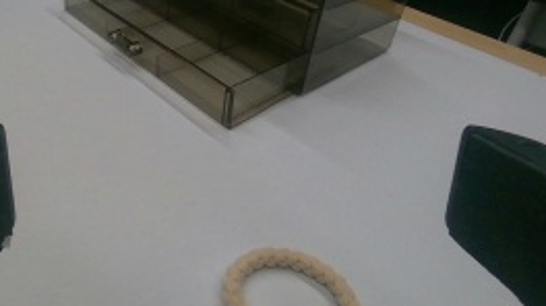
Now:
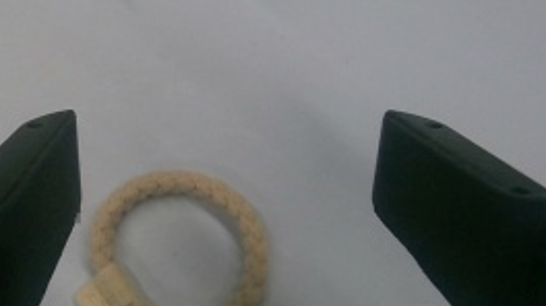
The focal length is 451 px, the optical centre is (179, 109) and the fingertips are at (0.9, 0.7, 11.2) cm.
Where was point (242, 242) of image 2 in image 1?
[340, 299]
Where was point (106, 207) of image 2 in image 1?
[236, 266]
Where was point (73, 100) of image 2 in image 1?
[198, 206]
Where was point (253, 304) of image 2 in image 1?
out of view
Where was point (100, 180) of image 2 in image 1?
[227, 253]
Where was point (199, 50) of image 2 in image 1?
[285, 181]
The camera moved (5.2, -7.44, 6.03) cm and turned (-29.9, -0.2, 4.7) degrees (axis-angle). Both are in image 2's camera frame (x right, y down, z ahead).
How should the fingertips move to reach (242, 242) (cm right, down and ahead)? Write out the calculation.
In image 1: (340, 299)
Lens distortion: small
Without the rotation = (340, 299) rotated by (29.9, 0.2, -4.7) degrees = (336, 41)
Shift in y = 41 - 242 = -201 px
Pixels from centre = 41 - 109 = -68 px
Depth = (focal length * move down - pixels from centre * move ahead) / shift = (451 * (-7.44) - (-68) * 6.03) / (-201) = (-3355.44 - (-410.04)) / (-201) = -2945.4 / (-201) = 14.7 cm
Right of the camera = (x - centre x) * depth / focal length = (242 - 179) * 14.7 / 451 = 2.1 cm
Down from the camera = (y - centre y) * depth / focal length = (242 - 109) * 14.7 / 451 = 4.3 cm
From the fingertips = (right, down, depth) - fingertips = (2.1, 4.3, 14.7) - (0.9, 0.7, 11.2) = (1.2, 3.6, 3.5) cm
Between the fingers? no
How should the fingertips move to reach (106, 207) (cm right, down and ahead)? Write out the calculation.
In image 1: (236, 266)
Lens distortion: small
Without the rotation = (236, 266) rotated by (29.9, 0.2, -4.7) degrees = (238, 19)
Shift in y = 19 - 207 = -188 px
Pixels from centre = 19 - 109 = -90 px
Depth = (focal length * move down - pixels from centre * move ahead) / shift = (451 * (-7.44) - (-90) * 6.03) / (-188) = (-3355.44 - (-542.7)) / (-188) = -2812.74 / (-188) = 15.0 cm
Right of the camera = (x - centre x) * depth / focal length = (106 - 179) * 15.0 / 451 = -2.4 cm
Down from the camera = (y - centre y) * depth / focal length = (207 - 109) * 15.0 / 451 = 3.3 cm
From the fingertips = (right, down, depth) - fingertips = (-2.4, 3.3, 15.0) - (0.9, 0.7, 11.2) = (-3.3, 2.6, 3.8) cm
Between the fingers? no
